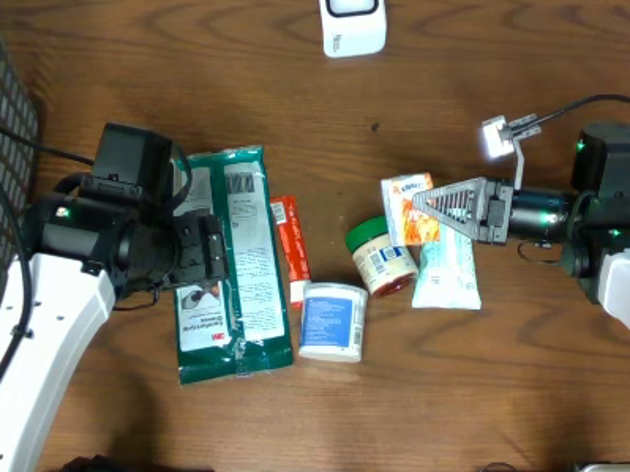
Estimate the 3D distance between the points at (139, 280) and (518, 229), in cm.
37.6
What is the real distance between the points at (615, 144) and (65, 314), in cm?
49.4
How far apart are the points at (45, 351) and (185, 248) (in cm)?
24.1
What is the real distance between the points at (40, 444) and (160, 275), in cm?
21.9
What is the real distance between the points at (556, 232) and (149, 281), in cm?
40.2
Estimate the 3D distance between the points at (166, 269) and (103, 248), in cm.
15.8
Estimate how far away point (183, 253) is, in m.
0.686
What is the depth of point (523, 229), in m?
0.730
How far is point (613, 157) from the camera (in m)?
0.653
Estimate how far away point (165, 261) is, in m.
0.646
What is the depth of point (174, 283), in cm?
68.4
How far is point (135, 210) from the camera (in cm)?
53.8
